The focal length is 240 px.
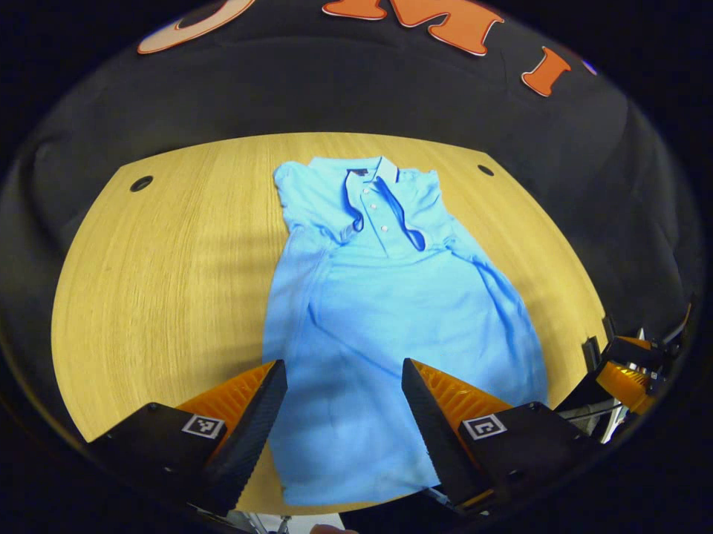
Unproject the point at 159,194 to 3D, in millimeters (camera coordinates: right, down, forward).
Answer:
(-356, -155, 302)

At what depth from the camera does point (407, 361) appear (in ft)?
0.474

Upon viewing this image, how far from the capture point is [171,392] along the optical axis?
15.2cm

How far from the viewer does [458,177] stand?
491 millimetres

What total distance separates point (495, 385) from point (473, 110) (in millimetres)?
697

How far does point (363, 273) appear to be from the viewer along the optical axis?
278mm

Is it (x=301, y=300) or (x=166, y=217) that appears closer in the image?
(x=301, y=300)

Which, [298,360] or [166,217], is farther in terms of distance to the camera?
[166,217]

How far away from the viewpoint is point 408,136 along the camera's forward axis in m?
0.573

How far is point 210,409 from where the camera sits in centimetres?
7.5

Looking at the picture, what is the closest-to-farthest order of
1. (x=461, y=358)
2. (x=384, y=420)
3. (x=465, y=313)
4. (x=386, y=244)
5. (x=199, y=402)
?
(x=199, y=402), (x=384, y=420), (x=461, y=358), (x=465, y=313), (x=386, y=244)

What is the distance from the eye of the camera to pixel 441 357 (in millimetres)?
231

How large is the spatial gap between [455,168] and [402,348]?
519mm

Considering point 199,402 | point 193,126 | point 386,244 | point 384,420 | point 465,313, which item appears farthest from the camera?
point 193,126

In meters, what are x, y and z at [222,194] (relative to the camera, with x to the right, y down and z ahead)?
(-0.215, -0.135, 0.324)

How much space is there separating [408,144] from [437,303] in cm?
50.7

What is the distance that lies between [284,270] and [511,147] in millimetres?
820

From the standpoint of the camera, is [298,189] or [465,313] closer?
[465,313]

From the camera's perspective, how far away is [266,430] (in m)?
0.089

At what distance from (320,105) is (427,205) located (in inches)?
14.49

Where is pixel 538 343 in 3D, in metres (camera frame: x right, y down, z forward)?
(0.263, 0.122, 0.250)

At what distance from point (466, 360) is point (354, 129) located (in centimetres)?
61.5

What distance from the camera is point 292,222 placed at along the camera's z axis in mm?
295
